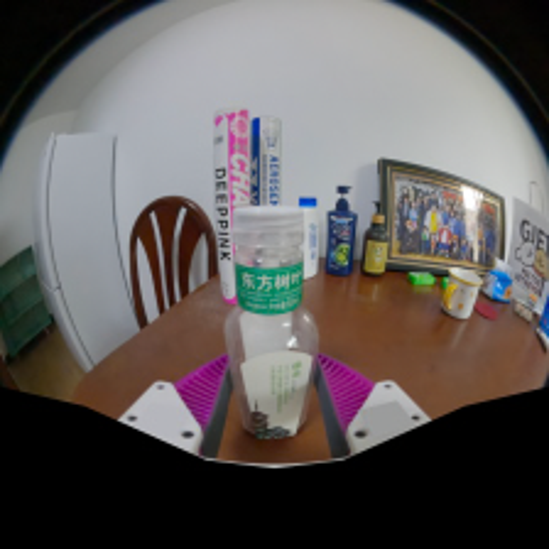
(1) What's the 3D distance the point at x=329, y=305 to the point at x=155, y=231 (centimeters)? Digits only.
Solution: 66.5
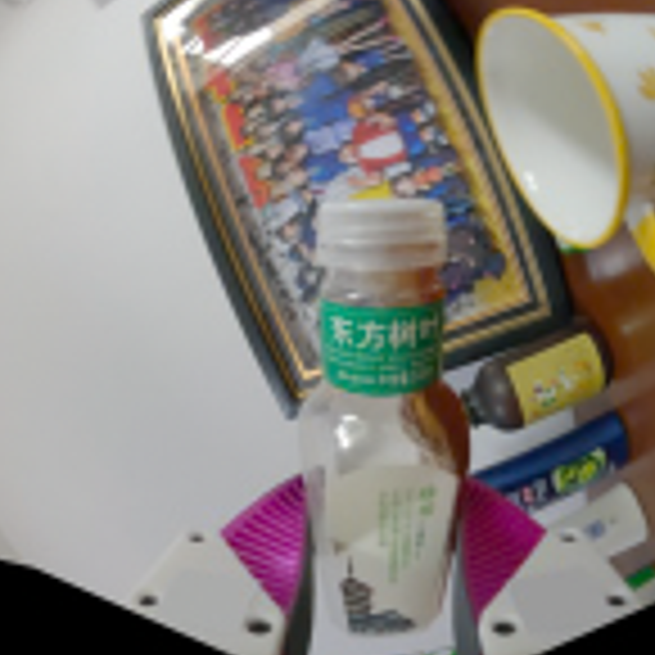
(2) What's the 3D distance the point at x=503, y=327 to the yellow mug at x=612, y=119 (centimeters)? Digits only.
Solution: 31.6
